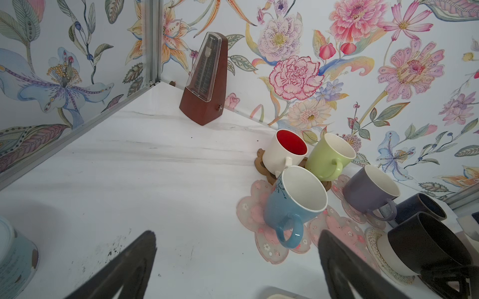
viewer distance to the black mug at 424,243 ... 30 centimeters.
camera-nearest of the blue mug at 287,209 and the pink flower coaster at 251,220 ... The blue mug.
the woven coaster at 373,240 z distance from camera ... 38 centimeters.
